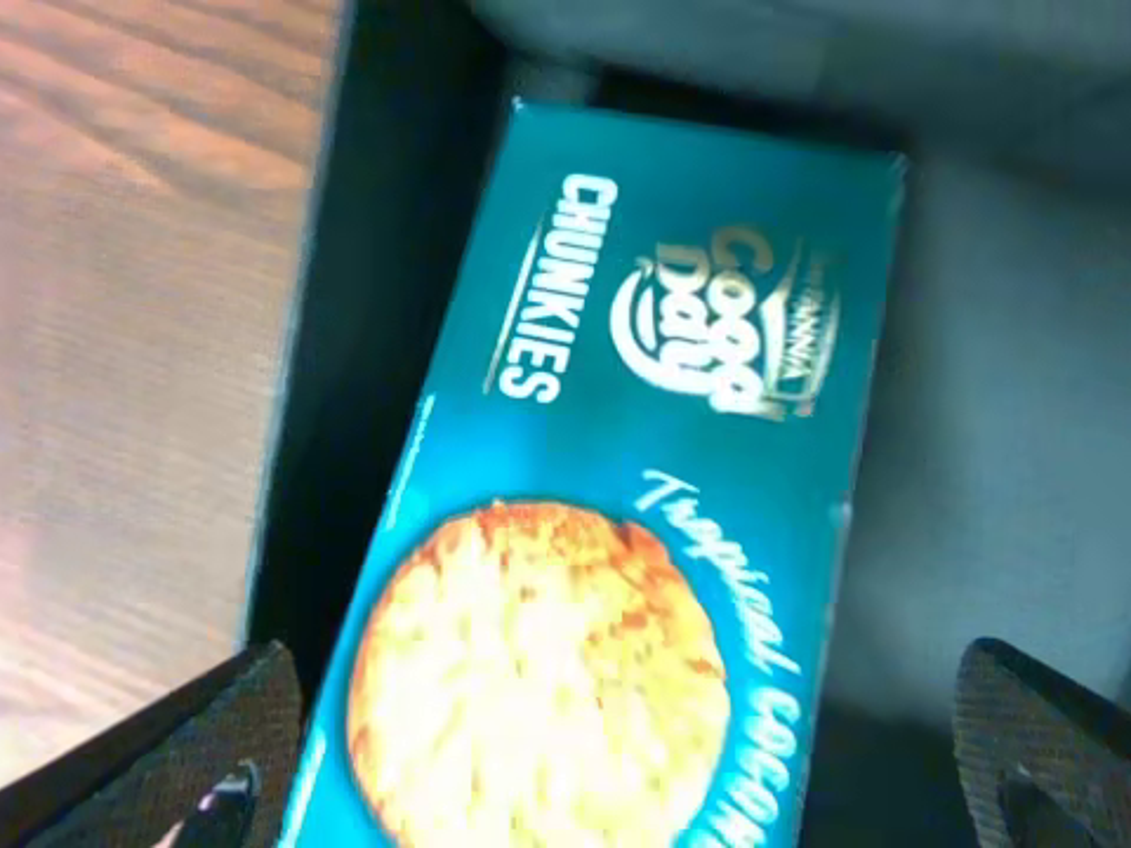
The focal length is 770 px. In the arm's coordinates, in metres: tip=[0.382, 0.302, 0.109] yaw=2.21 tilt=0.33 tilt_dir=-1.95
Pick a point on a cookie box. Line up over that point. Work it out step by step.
Cookie box: pixel (623, 519)
Where the gripper would land: (648, 606)
Error right in the image ~ -0.005 m
Error up in the image ~ 0.013 m
Image right, in the arm's axes = (cos(yaw), sin(yaw)) = (cos(2.21), sin(2.21)) = (-0.597, 0.803)
Image up, in the arm's axes = (-sin(yaw), cos(yaw)) = (-0.803, -0.597)
Move = error right * image right + error up * image up = -0.005 * (-0.597, 0.803) + 0.013 * (-0.803, -0.597) = (-0.007, -0.012) m
New position = tip + move = (0.382, 0.302) + (-0.007, -0.012) = (0.375, 0.290) m
Distance to move = sqrt((-0.007)**2 + (-0.012)**2) = 0.014 m
Lined up before the move (within 0.02 m)? 0.014 < 0.02, so yes
